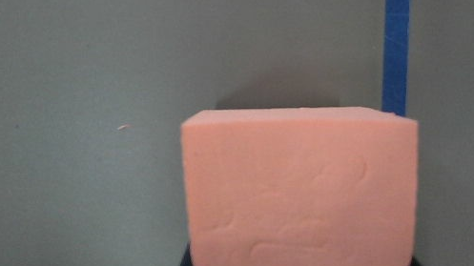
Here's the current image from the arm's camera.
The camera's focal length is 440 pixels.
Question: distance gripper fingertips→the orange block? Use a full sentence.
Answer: The gap from the gripper tips to the orange block is around 5.2 cm.

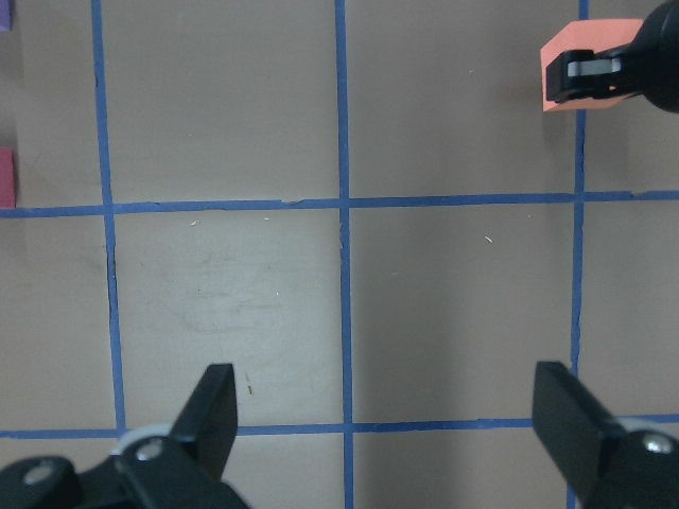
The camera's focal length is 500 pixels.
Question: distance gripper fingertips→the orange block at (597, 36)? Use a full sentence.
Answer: The gap from the gripper tips to the orange block at (597, 36) is around 32.2 cm.

